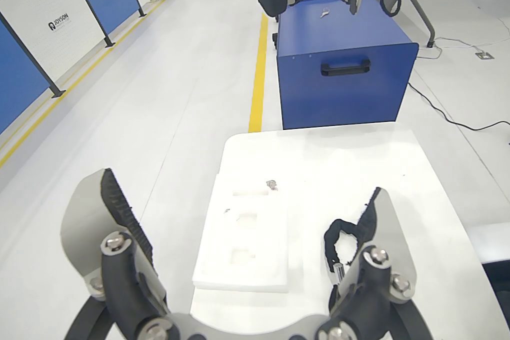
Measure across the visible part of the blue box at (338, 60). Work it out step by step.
True span ≈ 40.2 cm
Edges: (277, 65), (416, 54)
Apparent span = √((416 - 277)² + (65 - 54)²) = 139 px
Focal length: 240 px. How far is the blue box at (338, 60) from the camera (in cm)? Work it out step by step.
Distance from the camera = focal length · true span / apparent span = 240 · 40.2 / 139 = 69.4 cm
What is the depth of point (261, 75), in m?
2.27
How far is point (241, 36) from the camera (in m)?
2.97
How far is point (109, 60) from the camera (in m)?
3.30
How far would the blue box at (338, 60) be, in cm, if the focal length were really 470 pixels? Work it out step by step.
Distance from the camera = focal length · true span / apparent span = 470 · 40.2 / 139 = 135.9 cm
